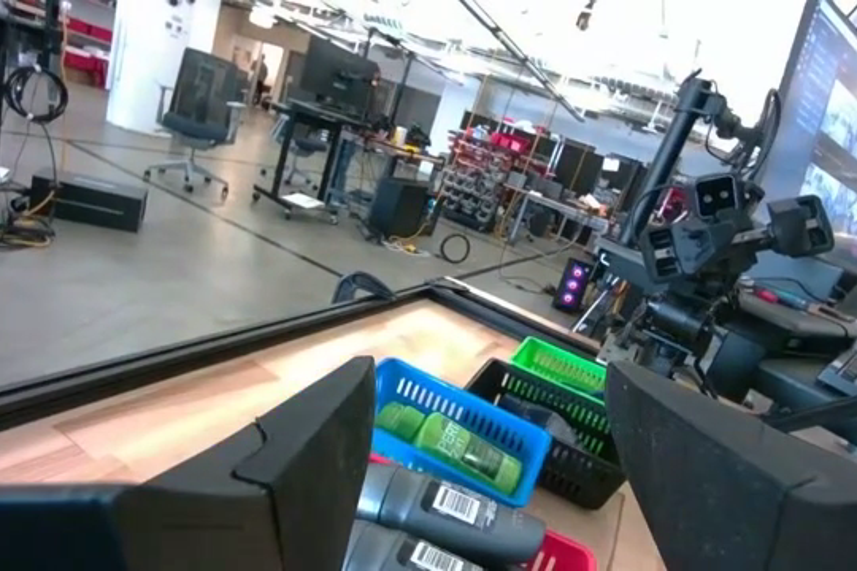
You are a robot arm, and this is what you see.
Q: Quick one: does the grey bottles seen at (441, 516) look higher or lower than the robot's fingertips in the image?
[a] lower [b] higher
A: a
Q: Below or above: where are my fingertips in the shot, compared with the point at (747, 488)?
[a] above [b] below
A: a
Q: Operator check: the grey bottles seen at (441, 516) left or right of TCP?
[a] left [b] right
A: a
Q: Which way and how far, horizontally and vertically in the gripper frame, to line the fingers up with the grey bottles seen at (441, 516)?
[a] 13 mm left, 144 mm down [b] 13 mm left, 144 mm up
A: a
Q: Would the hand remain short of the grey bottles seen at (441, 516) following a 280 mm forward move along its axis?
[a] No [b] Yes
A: a
